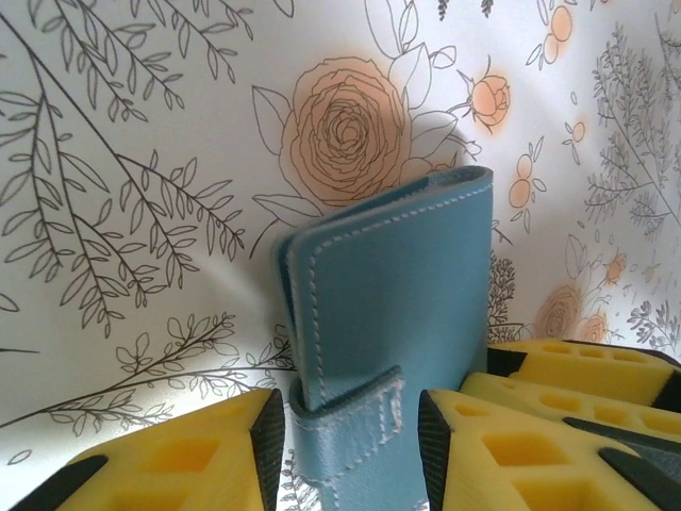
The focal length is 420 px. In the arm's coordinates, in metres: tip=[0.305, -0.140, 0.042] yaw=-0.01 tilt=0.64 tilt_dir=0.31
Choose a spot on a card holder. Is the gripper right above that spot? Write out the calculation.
Card holder: at (384, 277)
Going straight down, the gripper lands at: (346, 403)
Offset right in the image ≈ 0.011 m
Offset up in the image ≈ 0.028 m
Image right, in the arm's axes = (cos(yaw), sin(yaw)) = (cos(-0.01), sin(-0.01)) = (1.000, -0.010)
Image up, in the arm's axes = (-sin(yaw), cos(yaw)) = (0.010, 1.000)
Move = offset right · image right + offset up · image up = 0.011 · (1.000, -0.010) + 0.028 · (0.010, 1.000) = (0.011, 0.028) m
Goal = tip + move = (0.305, -0.140) + (0.011, 0.028) = (0.316, -0.112) m
Distance to move = √(0.011² + 0.028²) = 0.030 m
Lined up (within 0.02 m)? 0.030 ≥ 0.02, so no
